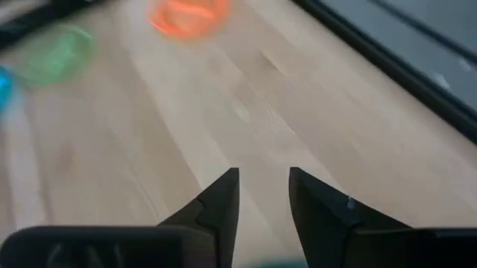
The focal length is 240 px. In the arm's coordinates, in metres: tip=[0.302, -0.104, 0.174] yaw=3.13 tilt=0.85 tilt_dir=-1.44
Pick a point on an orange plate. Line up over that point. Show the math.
Orange plate: at (187, 16)
Where the gripper would land: (276, 226)
Offset right in the image: about -0.140 m
Offset up in the image: about 0.378 m
Image right, in the arm's axes = (cos(yaw), sin(yaw)) = (cos(3.13), sin(3.13)) = (-1.000, 0.012)
Image up, in the arm's axes = (-sin(yaw), cos(yaw)) = (-0.012, -1.000)
Move = offset right * image right + offset up * image up = -0.140 * (-1.000, 0.012) + 0.378 * (-0.012, -1.000) = (0.135, -0.380) m
Goal = tip + move = (0.302, -0.104) + (0.135, -0.380) = (0.437, -0.484) m
Distance to move = sqrt(0.135^2 + (-0.380)^2) = 0.403 m
Lined up before the move (within 0.02 m)? 0.403 >= 0.02, so no
